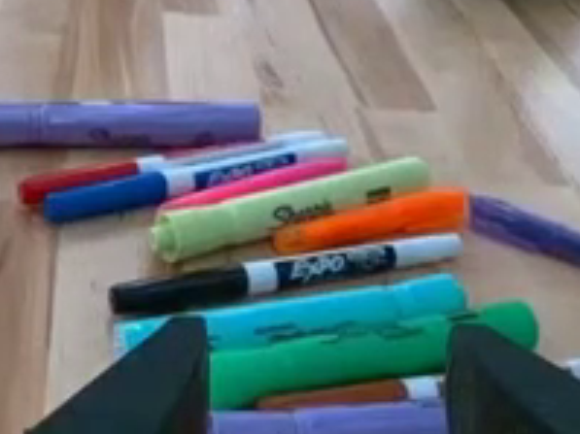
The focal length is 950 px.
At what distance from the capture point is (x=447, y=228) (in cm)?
38.9

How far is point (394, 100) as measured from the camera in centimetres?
48.3

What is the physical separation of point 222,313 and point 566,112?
27.1 cm

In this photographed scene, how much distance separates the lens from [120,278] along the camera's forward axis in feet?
1.104

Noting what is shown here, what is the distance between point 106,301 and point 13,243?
4.7 cm

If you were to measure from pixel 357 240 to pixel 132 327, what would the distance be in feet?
0.365

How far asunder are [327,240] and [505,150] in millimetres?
134

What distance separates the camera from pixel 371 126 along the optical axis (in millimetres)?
455

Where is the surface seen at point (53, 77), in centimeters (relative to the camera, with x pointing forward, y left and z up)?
(45.4, 11.5, 6.8)

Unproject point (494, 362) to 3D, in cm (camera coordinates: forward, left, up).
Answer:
(9.5, -2.0, -1.4)

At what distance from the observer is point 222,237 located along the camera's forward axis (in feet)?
1.156

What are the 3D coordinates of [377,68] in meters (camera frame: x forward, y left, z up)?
(0.515, -0.047, 0.081)

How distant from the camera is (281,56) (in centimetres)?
50.9

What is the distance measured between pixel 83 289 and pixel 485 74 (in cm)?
28.9

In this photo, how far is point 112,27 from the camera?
511 mm

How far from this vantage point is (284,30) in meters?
0.540

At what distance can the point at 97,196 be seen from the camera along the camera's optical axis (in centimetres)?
36.1
